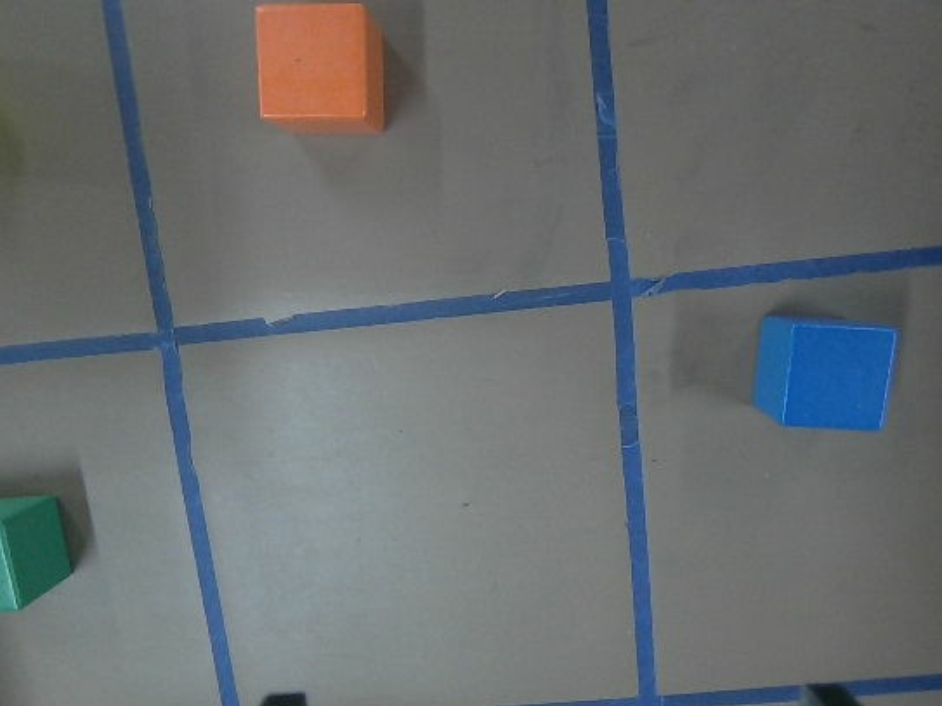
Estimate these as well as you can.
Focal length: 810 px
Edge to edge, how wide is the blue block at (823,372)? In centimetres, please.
6 centimetres.

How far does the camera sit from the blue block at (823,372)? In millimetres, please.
375 millimetres.

